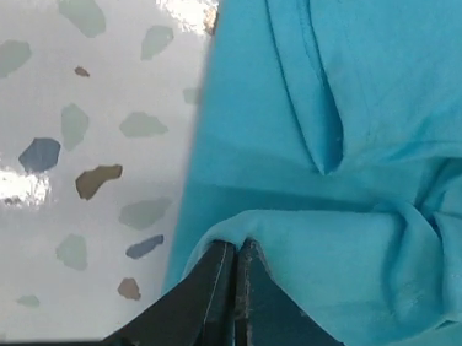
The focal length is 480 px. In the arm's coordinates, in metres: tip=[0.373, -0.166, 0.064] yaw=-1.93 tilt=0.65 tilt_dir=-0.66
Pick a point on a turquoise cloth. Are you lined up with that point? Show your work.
Turquoise cloth: at (431, 55)
Where the gripper would land if lowered straight down: (214, 202)
Error right in the picture ≈ 0.087 m
Error up in the picture ≈ 0.059 m
Picture right, in the arm's axes = (cos(yaw), sin(yaw)) = (cos(-1.93), sin(-1.93)) = (-0.352, -0.936)
Picture up, in the arm's axes = (-sin(yaw), cos(yaw)) = (0.936, -0.352)
Move = error right × picture right + error up × picture up = 0.087 × (-0.352, -0.936) + 0.059 × (0.936, -0.352) = (0.025, -0.102) m
New position = tip + move = (0.373, -0.166) + (0.025, -0.102) = (0.398, -0.268) m
Distance to move = √(0.025² + (-0.102)²) = 0.105 m
Lined up (within 0.02 m)? 0.105 ≥ 0.02, so no
